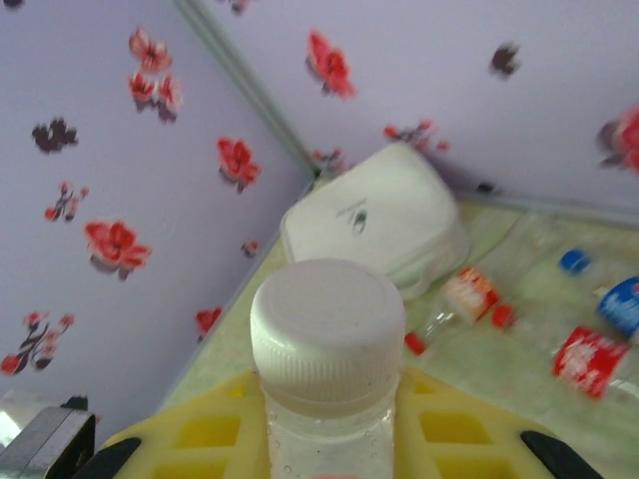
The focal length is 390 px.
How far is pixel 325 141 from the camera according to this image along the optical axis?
0.79 meters

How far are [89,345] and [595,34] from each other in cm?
81.4

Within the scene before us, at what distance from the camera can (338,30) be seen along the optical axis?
0.53 m

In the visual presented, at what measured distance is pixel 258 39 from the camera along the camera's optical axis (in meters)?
0.64

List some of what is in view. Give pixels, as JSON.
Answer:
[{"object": "clear white-capped plastic bottle", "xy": [326, 334]}]

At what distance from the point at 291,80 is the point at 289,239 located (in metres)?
0.29

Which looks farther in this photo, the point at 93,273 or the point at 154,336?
the point at 154,336

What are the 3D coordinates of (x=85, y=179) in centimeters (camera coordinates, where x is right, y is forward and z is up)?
(-37.0, 60.3, 9.6)

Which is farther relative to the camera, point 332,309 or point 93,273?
point 93,273

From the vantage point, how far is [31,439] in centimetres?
16.8

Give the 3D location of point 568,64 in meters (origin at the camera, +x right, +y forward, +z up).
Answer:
(0.255, 0.399, 0.182)

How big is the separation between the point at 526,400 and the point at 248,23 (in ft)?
2.18

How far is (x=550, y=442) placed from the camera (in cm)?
6.0

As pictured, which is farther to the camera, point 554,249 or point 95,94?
point 95,94

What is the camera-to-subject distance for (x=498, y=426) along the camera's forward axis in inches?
2.56

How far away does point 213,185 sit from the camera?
75.6 cm

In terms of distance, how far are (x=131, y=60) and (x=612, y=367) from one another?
2.444ft

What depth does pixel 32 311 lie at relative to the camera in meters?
0.59
